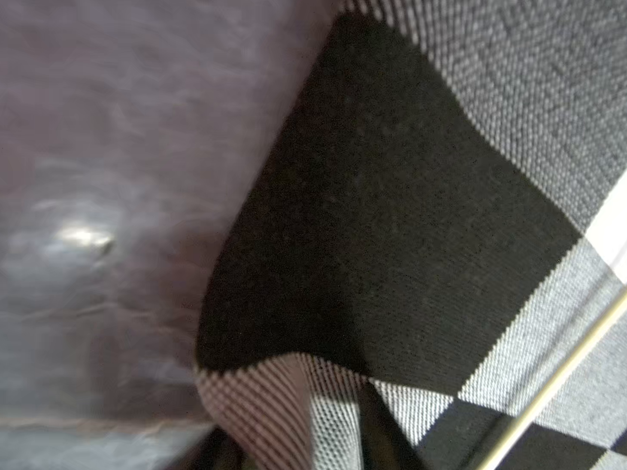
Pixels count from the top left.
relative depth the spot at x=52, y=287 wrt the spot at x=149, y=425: -21mm
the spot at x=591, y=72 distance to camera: 79mm
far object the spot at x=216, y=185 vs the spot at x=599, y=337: the spot at x=599, y=337
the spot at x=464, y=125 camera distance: 74mm
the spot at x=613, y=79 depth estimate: 82mm
